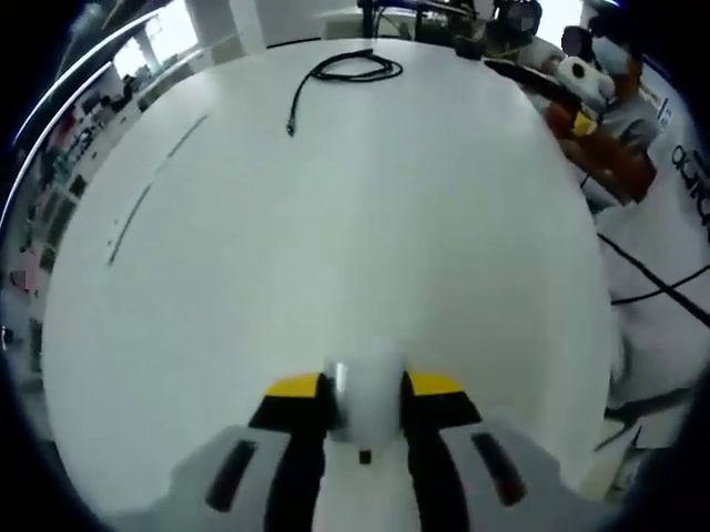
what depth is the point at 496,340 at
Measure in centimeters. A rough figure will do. 13
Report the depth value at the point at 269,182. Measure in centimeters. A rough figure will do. 19
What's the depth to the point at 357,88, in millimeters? 262
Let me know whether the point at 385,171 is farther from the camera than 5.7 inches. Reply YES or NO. YES.
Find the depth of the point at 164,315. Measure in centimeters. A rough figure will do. 15
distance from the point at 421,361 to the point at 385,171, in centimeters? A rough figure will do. 15
